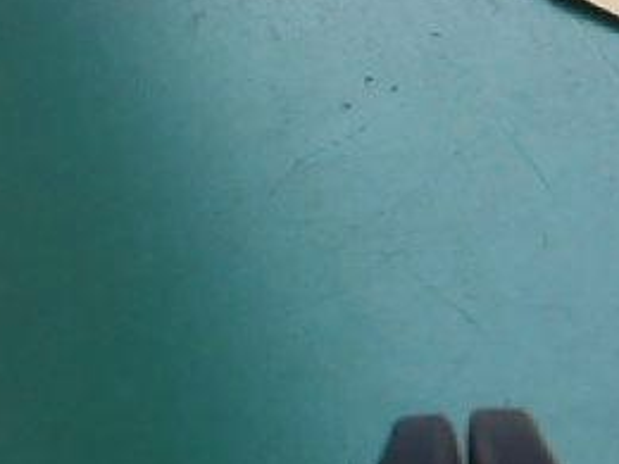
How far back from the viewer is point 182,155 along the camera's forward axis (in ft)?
1.263

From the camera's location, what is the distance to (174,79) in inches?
16.13

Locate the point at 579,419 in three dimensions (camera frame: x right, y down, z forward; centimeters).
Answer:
(6.9, 4.8, 29.6)

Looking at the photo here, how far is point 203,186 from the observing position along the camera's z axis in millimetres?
375

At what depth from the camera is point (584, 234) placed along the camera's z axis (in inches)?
13.07

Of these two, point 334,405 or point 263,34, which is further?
point 263,34

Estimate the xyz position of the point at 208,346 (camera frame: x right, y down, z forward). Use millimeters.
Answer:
(-28, 32, 335)

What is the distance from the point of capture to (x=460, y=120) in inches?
14.55

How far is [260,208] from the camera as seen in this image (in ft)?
1.193

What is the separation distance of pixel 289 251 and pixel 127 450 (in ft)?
0.239

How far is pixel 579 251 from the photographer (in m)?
0.328

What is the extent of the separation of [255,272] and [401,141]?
0.063 meters

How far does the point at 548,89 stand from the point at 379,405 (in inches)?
4.84

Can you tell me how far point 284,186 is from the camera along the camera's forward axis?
36.7 centimetres

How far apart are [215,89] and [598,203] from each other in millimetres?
139

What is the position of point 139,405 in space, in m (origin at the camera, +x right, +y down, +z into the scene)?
(-0.045, 0.047, 0.328)

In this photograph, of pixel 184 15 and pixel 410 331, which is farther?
pixel 184 15

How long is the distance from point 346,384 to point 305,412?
1.3cm

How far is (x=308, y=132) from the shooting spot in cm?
38.0

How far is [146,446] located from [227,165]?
99mm
